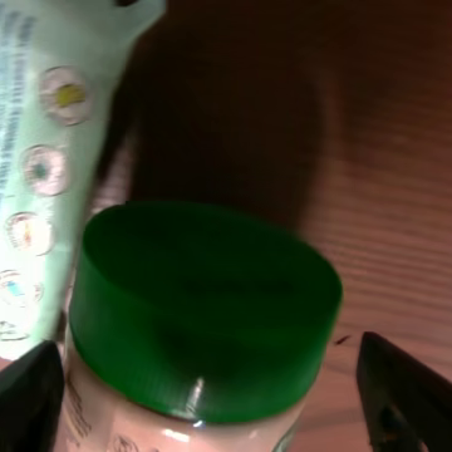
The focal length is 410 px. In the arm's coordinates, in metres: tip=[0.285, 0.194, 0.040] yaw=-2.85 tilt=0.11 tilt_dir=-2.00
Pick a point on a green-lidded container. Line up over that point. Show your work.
Green-lidded container: pixel (219, 371)
Going straight down, the gripper lands at: (201, 373)
Gap right in the image: about 0.002 m
Gap up in the image: about 0.013 m
Image right, in the arm's axes = (cos(yaw), sin(yaw)) = (cos(-2.85), sin(-2.85)) = (-0.958, -0.287)
Image up, in the arm's axes = (-sin(yaw), cos(yaw)) = (0.287, -0.958)
Move = gap right * image right + gap up * image up = 0.002 * (-0.958, -0.287) + 0.013 * (0.287, -0.958) = (0.002, -0.013) m
Goal = tip + move = (0.285, 0.194) + (0.002, -0.013) = (0.287, 0.181) m
Length of the move = sqrt(0.002^2 + (-0.013)^2) = 0.013 m
Lined up before the move (within 0.02 m)? 0.013 < 0.02, so yes
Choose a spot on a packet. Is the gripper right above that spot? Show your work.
Packet: pixel (59, 39)
Going straight down, the gripper lands at: (201, 373)
Gap right in the image: about -0.030 m
Gap up in the image: about 0.072 m
Image right, in the arm's axes = (cos(yaw), sin(yaw)) = (cos(-2.85), sin(-2.85)) = (-0.958, -0.287)
Image up, in the arm's axes = (-sin(yaw), cos(yaw)) = (0.287, -0.958)
Move = gap right * image right + gap up * image up = -0.030 * (-0.958, -0.287) + 0.072 * (0.287, -0.958) = (0.049, -0.060) m
Goal = tip + move = (0.285, 0.194) + (0.049, -0.060) = (0.334, 0.134) m
Length of the move = sqrt(0.049^2 + (-0.060)^2) = 0.077 m
Lined up (within 0.02 m)? 0.077 >= 0.02, so no
